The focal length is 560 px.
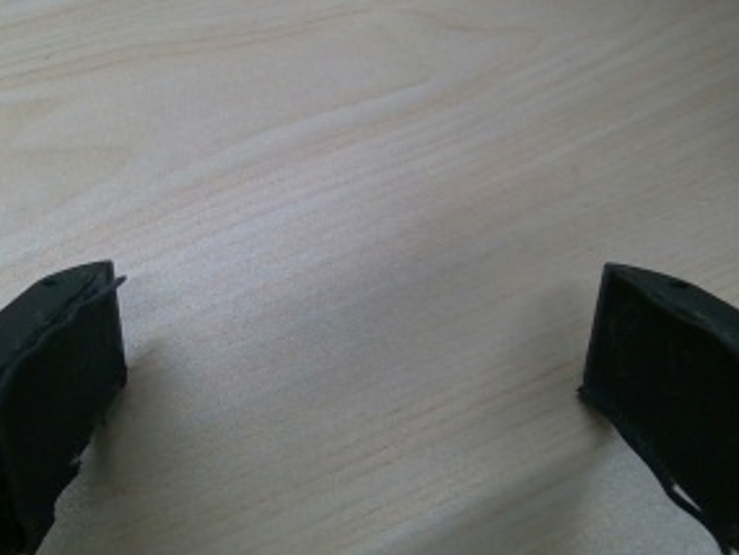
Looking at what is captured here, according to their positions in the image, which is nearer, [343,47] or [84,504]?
[84,504]

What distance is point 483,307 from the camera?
0.370ft

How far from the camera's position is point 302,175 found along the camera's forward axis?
123 millimetres

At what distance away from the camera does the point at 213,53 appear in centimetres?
13.7

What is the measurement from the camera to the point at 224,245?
113mm

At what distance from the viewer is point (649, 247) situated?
0.123 meters

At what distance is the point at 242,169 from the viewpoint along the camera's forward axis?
0.400 feet

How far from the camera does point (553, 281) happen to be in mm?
117

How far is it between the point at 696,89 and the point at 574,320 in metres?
0.074

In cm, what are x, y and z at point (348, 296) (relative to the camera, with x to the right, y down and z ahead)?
(-0.4, 0.4, 11.1)

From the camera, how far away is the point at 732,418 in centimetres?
7.0

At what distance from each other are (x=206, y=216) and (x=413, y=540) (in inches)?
2.87

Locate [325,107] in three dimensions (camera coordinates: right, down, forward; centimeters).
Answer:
(-1.1, -4.0, 13.2)

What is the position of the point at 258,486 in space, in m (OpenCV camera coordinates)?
(-0.019, 0.035, 0.093)

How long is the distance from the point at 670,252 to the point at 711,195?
0.019m

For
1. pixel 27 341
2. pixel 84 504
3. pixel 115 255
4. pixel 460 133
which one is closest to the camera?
pixel 27 341

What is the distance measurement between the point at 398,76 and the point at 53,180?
8.4 cm

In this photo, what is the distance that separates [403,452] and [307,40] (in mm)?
103

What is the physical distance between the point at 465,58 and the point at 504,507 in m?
0.104

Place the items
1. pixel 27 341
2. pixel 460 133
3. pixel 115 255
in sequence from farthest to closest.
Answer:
1. pixel 460 133
2. pixel 115 255
3. pixel 27 341

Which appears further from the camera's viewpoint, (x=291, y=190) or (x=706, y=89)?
(x=706, y=89)

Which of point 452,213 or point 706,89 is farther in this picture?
point 706,89

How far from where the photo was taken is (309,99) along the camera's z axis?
13.3 centimetres
